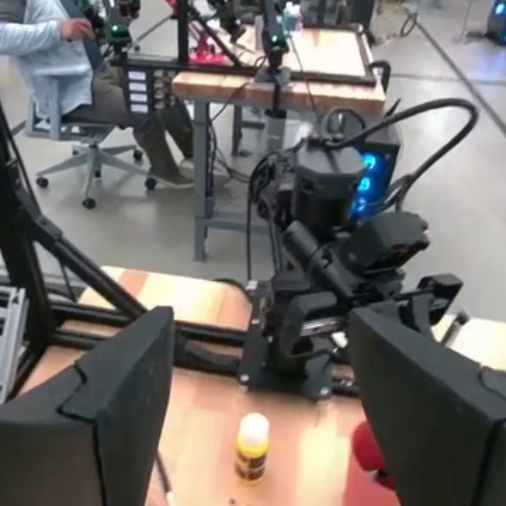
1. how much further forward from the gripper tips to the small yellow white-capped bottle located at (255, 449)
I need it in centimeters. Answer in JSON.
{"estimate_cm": 27.8}
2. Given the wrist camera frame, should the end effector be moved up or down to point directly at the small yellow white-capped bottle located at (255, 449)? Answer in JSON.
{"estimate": "down"}
